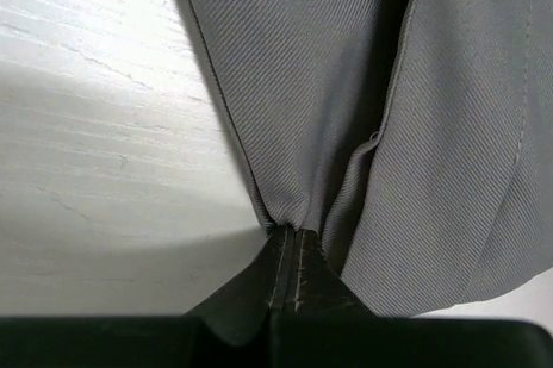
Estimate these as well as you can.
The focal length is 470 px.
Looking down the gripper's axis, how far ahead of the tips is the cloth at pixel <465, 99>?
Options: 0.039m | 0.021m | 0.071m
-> 0.039m
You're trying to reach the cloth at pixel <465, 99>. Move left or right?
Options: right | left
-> right
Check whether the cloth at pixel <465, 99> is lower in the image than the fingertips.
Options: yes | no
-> no
